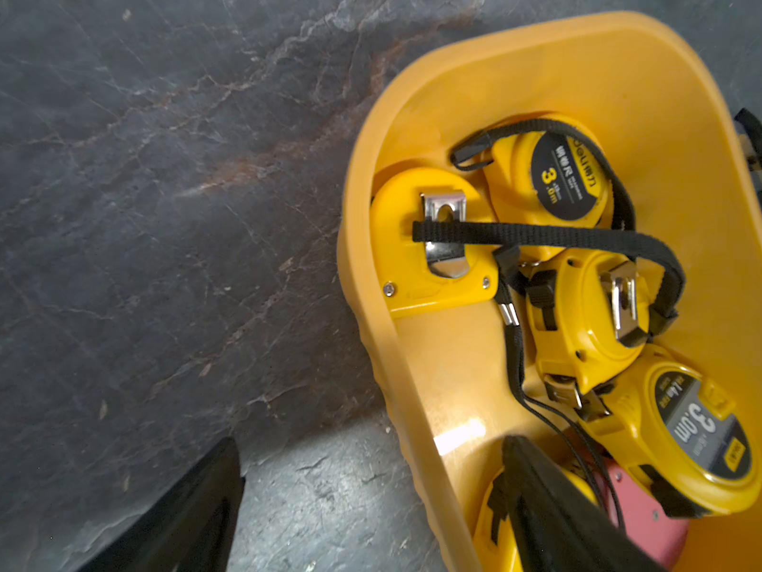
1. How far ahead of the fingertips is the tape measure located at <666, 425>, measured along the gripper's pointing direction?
0.029 m.
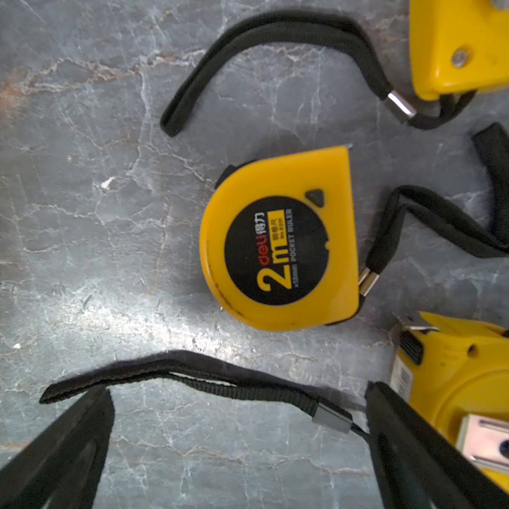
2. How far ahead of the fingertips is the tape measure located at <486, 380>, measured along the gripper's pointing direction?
0.006 m.
